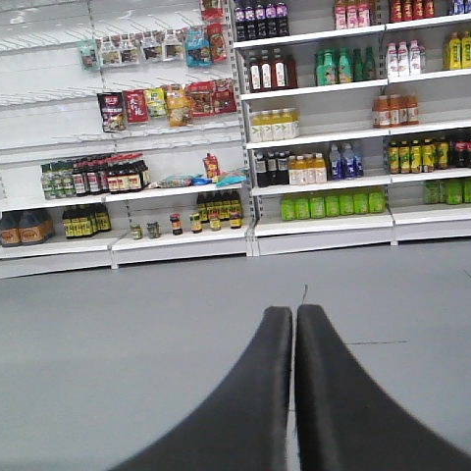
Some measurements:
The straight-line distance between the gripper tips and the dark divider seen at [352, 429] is 53 mm.
